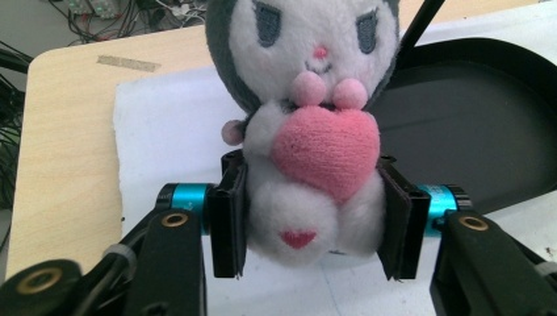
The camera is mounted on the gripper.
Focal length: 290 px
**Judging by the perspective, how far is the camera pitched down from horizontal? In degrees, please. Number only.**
63

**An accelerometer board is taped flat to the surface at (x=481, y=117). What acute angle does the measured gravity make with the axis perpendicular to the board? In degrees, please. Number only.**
3

